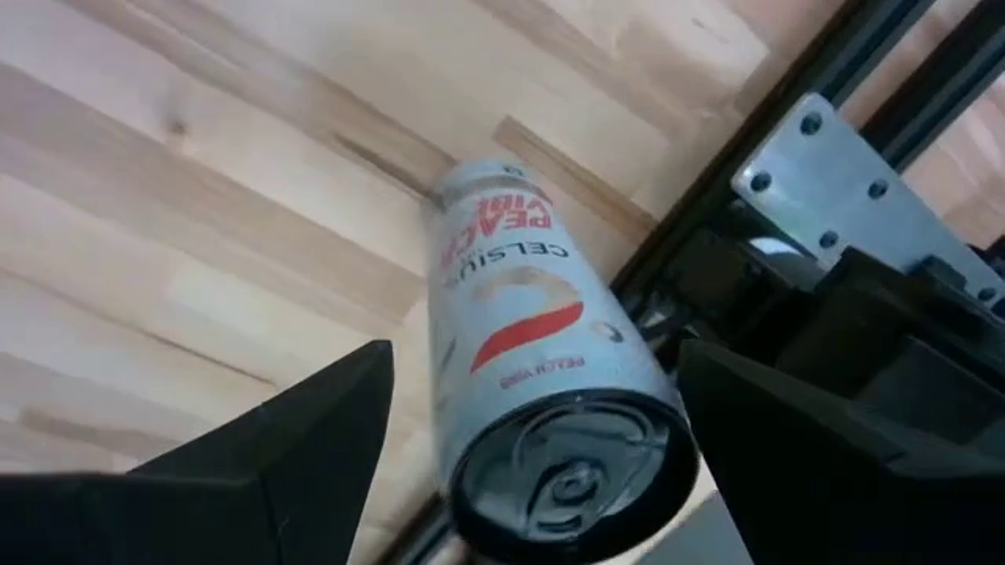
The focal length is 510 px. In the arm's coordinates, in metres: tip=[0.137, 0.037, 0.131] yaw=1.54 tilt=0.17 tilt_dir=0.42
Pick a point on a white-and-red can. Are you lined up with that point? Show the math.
White-and-red can: pixel (540, 377)
Spot straight below the gripper: (548, 364)
Gap right in the image ≈ -0.003 m
Gap up in the image ≈ 0.003 m
Image right, in the arm's axes = (cos(yaw), sin(yaw)) = (cos(1.54), sin(1.54)) = (0.031, 1.000)
Image up, in the arm's axes = (-sin(yaw), cos(yaw)) = (-1.000, 0.031)
Move = gap right × image right + gap up × image up = -0.003 × (0.031, 1.000) + 0.003 × (-1.000, 0.031) = (-0.003, -0.003) m
Target = tip + move = (0.137, 0.037) + (-0.003, -0.003) = (0.134, 0.034) m
Distance to move = √((-0.003)² + (-0.003)²) = 0.004 m
Lined up (within 0.02 m)? 0.004 < 0.02, so yes
